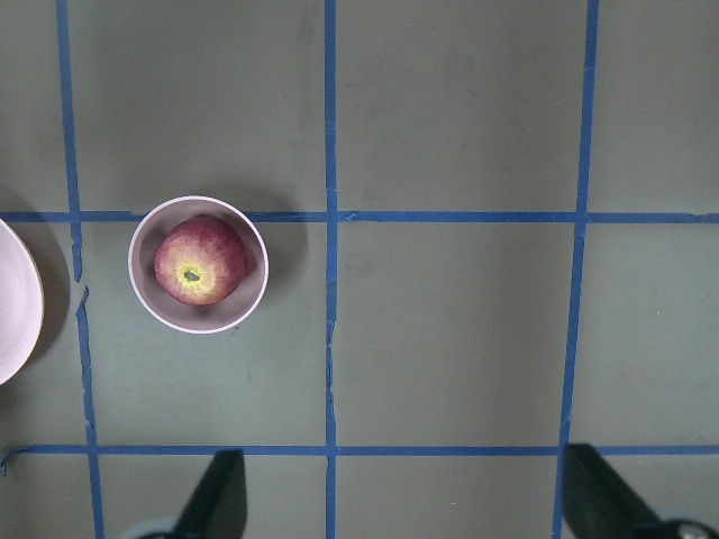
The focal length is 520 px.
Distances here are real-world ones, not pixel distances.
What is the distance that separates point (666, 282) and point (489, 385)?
0.656 feet

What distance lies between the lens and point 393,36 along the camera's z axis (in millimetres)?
471

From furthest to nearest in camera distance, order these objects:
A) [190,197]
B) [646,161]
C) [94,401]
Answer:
1. [94,401]
2. [646,161]
3. [190,197]

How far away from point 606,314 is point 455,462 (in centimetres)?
21.2

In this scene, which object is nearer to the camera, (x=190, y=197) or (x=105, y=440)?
(x=190, y=197)

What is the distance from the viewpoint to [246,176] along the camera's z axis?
0.492 meters

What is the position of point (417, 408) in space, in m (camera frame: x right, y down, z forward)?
(0.057, 0.139, 0.529)

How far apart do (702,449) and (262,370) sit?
46.2 cm

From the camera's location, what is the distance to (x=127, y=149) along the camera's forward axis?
488 mm

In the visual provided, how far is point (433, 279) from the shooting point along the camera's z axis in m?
0.507

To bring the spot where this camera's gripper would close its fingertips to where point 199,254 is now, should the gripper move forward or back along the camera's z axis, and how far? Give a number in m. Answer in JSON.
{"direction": "forward", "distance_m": 0.283}

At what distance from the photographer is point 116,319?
1.689 feet

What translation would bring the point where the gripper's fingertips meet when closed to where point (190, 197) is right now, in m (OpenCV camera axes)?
(-0.161, -0.122, 0.295)

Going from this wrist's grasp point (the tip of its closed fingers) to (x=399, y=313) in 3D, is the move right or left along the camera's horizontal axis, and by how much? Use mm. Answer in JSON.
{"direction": "right", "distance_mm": 26}

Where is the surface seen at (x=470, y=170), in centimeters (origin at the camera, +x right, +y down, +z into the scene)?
(10.3, -9.5, 49.0)

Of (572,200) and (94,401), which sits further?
(94,401)

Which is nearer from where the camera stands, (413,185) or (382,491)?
(413,185)

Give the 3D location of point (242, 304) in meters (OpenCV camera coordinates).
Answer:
(-0.111, 0.031, 0.487)

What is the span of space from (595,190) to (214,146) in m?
0.362

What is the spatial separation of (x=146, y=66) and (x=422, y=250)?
30.6 centimetres

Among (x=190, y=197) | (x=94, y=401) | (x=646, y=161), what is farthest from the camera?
(x=94, y=401)

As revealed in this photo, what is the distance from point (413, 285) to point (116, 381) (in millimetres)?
314

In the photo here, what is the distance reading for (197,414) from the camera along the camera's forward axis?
1.742 ft

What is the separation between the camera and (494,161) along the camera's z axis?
0.489 metres

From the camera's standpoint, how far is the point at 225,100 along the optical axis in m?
0.480

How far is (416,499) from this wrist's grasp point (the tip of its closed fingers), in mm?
428

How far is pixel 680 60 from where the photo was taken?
1.556 feet
